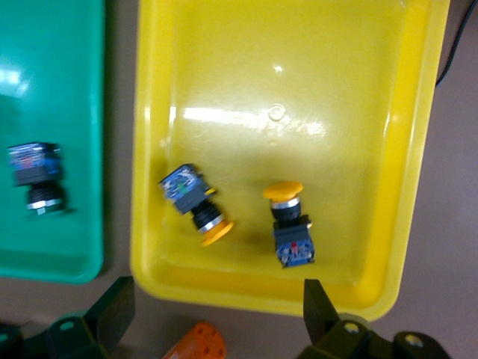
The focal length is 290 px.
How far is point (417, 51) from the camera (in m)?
0.25
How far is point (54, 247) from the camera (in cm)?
32.8
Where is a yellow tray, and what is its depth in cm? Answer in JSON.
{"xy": [349, 66], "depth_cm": 27.5}
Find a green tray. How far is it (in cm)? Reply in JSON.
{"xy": [50, 39], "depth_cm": 29.7}
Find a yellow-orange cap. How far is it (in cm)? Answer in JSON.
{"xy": [282, 191], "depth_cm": 27.8}
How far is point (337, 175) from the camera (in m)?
0.29
